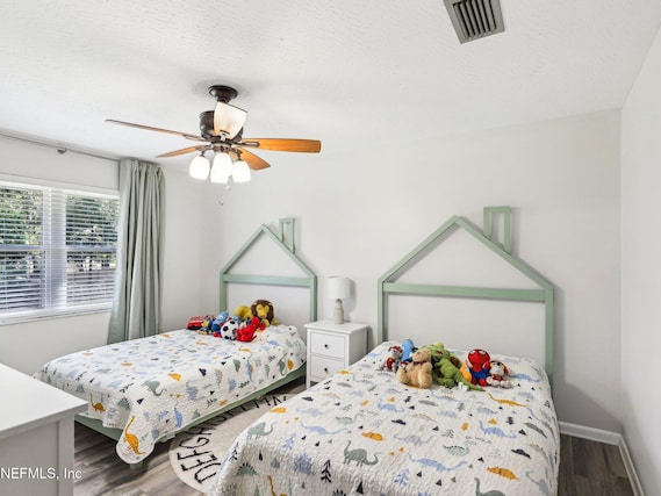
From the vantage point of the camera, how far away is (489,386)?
2.38 m

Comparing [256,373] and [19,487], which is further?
[256,373]

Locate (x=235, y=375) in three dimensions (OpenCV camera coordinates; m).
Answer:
(-0.76, 1.02, 3.03)

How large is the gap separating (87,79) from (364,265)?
2565 mm

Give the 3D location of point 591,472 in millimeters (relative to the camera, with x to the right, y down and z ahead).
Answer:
(1602, 1375, 2350)

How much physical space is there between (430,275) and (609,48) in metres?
1.96

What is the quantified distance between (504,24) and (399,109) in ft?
3.42

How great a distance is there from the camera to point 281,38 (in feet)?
5.90

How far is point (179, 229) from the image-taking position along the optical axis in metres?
4.66

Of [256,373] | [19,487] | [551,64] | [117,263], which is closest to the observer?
[19,487]

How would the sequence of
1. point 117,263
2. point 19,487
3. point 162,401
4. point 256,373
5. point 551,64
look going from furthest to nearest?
point 117,263 → point 256,373 → point 162,401 → point 551,64 → point 19,487

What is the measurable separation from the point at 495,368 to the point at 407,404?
2.35 feet

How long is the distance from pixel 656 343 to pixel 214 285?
4205 mm

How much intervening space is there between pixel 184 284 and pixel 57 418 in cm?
380

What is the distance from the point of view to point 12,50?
6.28ft

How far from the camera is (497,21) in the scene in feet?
5.40

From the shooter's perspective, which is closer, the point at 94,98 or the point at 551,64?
the point at 551,64

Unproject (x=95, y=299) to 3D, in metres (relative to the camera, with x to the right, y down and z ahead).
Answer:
(-2.46, 0.54, 3.94)

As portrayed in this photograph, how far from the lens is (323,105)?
2603 millimetres

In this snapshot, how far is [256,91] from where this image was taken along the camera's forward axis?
7.78 feet

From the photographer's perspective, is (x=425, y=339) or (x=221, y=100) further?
(x=425, y=339)

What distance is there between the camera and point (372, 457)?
1597 mm

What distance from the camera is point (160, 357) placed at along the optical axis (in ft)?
10.1
